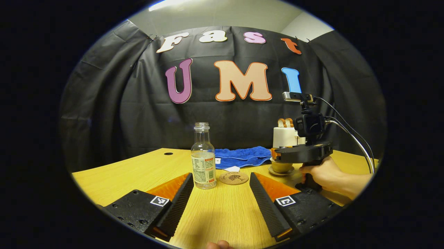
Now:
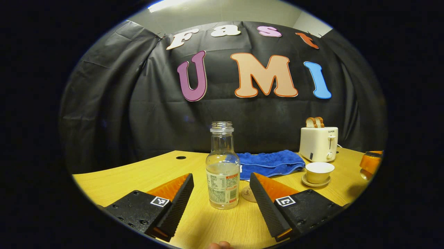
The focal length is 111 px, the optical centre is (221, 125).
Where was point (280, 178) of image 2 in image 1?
[252, 169]
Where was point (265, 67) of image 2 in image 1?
[244, 74]
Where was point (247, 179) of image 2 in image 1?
[224, 168]
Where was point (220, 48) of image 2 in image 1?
[206, 54]
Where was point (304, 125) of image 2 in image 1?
[276, 125]
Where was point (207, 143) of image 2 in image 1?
[191, 140]
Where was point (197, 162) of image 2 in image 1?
[183, 157]
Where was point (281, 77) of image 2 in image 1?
[257, 83]
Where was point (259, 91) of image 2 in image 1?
[237, 95]
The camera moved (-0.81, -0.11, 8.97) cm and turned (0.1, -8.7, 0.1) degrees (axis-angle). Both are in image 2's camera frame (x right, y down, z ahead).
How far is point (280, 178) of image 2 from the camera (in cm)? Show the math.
Match in image 1: (252, 169)
Lens distortion: too large to triangulate
Depth: about 27.1 cm
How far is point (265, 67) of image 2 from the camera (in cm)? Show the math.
Match in image 1: (244, 74)
Lens distortion: too large to triangulate
Depth: about 48.4 cm
